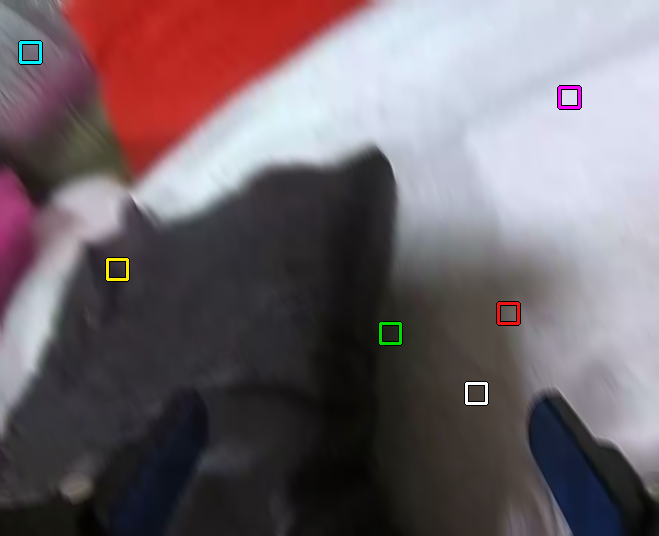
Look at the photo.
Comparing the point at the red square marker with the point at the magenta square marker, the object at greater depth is the point at the magenta square marker.
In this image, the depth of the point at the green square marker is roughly 177 mm.
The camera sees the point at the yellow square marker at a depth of 338 mm.
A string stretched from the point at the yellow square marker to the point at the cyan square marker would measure 609 mm.
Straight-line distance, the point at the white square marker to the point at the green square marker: 45 mm.
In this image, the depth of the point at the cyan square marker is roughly 619 mm.
